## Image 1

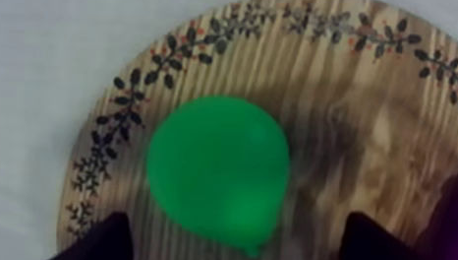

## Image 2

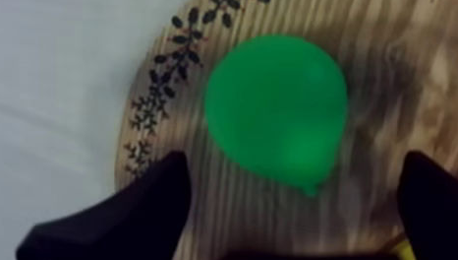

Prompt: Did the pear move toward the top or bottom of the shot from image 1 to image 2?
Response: top

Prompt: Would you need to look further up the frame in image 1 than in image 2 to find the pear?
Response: no

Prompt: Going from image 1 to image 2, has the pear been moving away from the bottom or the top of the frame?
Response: the bottom

